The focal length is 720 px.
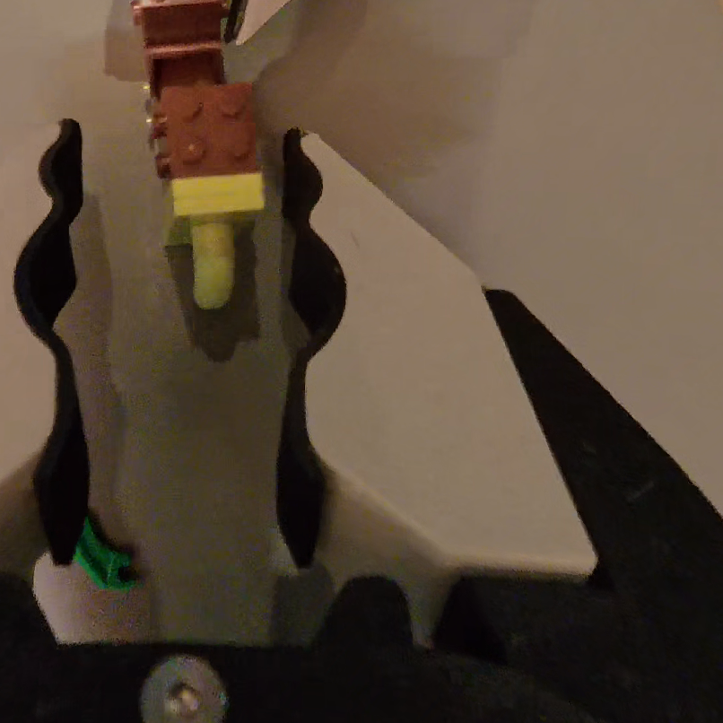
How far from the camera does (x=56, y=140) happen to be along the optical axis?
0.112 m

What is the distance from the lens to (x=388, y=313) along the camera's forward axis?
0.094m

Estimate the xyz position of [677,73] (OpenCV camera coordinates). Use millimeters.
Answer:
(75, -72, 187)

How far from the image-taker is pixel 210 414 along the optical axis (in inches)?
6.35

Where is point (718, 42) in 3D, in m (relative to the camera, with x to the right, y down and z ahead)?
(0.085, -0.081, 0.189)

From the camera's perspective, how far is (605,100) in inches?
7.21

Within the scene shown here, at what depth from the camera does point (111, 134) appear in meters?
0.154

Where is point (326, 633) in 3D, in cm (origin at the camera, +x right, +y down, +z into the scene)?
(-0.4, 2.1, 6.5)

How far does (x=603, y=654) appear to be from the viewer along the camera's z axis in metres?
0.068

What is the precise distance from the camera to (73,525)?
74mm

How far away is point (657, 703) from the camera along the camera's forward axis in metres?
0.067

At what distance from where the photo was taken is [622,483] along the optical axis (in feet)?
0.266
